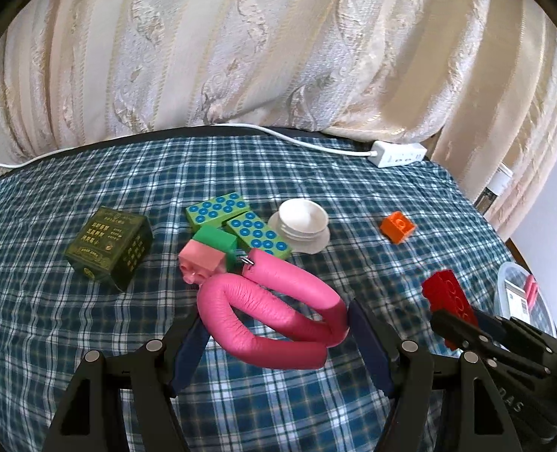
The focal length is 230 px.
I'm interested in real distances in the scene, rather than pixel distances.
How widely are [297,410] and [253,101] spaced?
420 millimetres

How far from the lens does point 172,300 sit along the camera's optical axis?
16.3 cm

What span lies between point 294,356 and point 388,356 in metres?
0.044

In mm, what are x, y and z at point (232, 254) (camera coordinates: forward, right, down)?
(179, -36, 22)

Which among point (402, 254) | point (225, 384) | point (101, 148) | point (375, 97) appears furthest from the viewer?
point (375, 97)

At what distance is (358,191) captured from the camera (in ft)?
1.041

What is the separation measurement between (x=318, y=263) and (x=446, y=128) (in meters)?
0.562

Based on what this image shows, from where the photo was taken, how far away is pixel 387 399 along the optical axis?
0.127m

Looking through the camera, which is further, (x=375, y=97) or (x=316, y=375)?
(x=375, y=97)

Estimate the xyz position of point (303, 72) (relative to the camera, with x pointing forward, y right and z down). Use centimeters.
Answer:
(29.5, 3.6, -23.5)

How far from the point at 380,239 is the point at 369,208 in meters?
0.056

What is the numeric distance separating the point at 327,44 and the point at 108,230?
0.353 m

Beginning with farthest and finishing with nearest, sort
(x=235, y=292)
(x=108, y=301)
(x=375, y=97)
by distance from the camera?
(x=375, y=97) > (x=108, y=301) > (x=235, y=292)

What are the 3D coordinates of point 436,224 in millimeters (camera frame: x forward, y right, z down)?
(299, 245, -5)

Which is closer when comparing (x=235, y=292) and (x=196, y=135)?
(x=235, y=292)

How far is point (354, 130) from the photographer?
401 mm

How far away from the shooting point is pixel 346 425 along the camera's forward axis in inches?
4.38

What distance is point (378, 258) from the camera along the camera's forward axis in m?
0.231

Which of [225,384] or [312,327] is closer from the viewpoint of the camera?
[312,327]

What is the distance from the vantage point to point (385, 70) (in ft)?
1.176

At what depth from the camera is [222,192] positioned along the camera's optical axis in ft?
0.874

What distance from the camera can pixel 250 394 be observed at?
12.4cm

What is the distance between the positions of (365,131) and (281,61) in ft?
0.663
